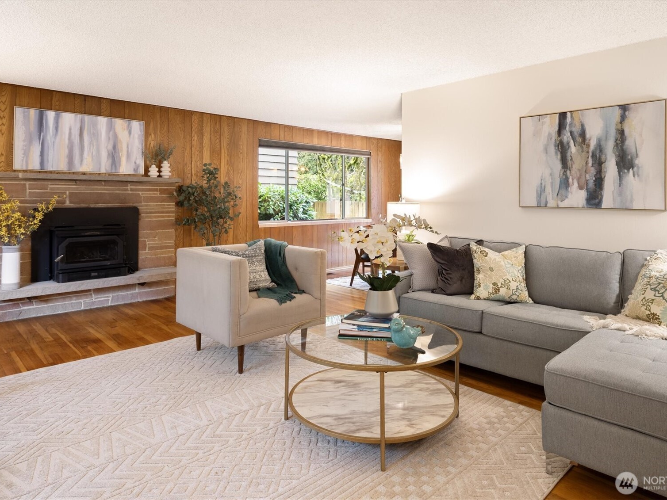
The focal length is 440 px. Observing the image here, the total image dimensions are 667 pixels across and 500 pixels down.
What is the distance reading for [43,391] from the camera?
2868mm

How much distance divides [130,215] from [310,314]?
9.94 feet

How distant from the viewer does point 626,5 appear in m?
2.66

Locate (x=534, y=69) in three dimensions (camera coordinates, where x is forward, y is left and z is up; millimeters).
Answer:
(3789, -1761, 1576)

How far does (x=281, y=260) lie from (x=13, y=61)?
2863mm

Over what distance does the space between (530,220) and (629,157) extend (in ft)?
2.98

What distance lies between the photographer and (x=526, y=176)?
3.86 metres

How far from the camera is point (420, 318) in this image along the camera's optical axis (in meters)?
2.71

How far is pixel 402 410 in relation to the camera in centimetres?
236

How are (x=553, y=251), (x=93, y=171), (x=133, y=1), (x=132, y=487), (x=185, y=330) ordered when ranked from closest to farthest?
1. (x=132, y=487)
2. (x=133, y=1)
3. (x=553, y=251)
4. (x=185, y=330)
5. (x=93, y=171)

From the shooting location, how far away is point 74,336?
4077 mm

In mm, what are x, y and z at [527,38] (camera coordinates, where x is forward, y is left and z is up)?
(3202, -1435, 1563)

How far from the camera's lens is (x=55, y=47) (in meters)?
3.53

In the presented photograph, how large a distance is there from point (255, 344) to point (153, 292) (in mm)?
2412

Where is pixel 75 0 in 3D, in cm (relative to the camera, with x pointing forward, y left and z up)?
(274, 157, 152)

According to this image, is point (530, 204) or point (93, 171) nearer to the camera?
point (530, 204)

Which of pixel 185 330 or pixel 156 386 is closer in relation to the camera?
pixel 156 386

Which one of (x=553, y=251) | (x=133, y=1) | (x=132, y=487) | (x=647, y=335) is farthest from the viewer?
(x=553, y=251)

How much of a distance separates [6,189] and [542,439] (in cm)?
521

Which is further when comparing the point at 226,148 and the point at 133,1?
the point at 226,148

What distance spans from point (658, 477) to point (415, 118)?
3927 mm

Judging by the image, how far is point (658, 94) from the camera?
10.3 ft

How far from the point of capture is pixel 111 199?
526cm
